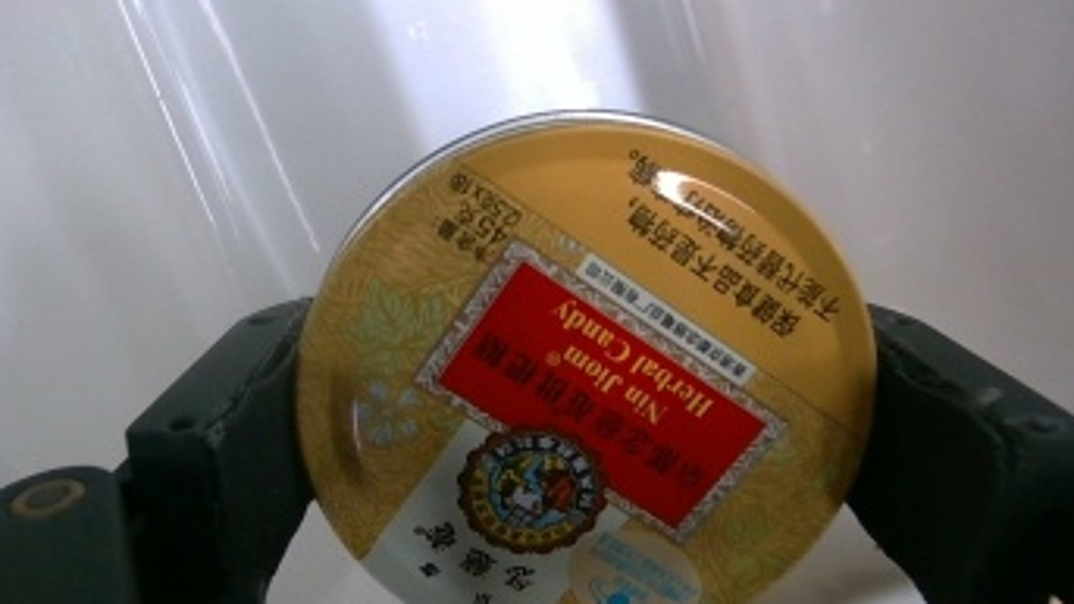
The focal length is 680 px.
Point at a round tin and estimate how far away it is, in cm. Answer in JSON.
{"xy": [587, 364], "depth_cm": 7.5}
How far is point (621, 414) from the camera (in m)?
0.08
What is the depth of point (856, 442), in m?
0.08
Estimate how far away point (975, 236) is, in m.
0.21
